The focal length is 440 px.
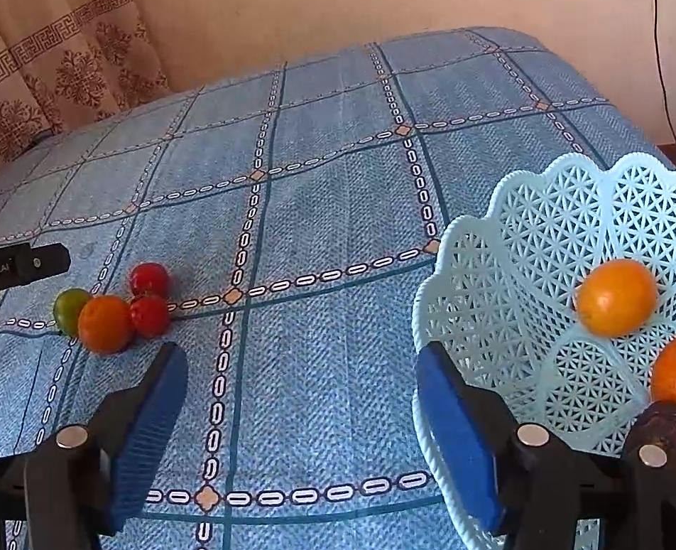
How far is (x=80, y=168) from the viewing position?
450mm

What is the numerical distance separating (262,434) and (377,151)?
8.93 inches

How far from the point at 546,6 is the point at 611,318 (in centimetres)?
117.3

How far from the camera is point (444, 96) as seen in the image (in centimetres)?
35.8

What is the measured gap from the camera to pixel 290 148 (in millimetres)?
371

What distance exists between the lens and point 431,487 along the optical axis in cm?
16.8

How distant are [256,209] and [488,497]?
0.940 ft

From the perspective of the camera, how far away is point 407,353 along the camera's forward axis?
215 millimetres

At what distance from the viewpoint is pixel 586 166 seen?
18.9 centimetres

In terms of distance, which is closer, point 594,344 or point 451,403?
point 451,403

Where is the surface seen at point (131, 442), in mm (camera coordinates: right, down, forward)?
(-41, 35, 77)

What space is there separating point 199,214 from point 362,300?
0.565 ft

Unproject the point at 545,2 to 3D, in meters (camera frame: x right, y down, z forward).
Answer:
(0.595, -0.726, 0.932)

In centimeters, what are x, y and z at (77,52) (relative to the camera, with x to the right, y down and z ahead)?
(-53.5, -45.5, 70.0)

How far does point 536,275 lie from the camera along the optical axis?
194mm

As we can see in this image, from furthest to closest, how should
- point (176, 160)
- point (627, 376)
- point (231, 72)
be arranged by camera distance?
point (231, 72)
point (176, 160)
point (627, 376)

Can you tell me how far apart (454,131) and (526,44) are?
0.696 feet

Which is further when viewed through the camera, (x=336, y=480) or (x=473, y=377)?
(x=336, y=480)

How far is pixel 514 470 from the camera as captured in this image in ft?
0.242

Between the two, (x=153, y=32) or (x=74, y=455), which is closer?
(x=74, y=455)

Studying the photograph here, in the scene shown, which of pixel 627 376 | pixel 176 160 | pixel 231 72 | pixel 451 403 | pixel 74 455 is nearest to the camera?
pixel 74 455

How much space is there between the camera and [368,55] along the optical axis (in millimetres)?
493

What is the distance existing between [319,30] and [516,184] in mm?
1062
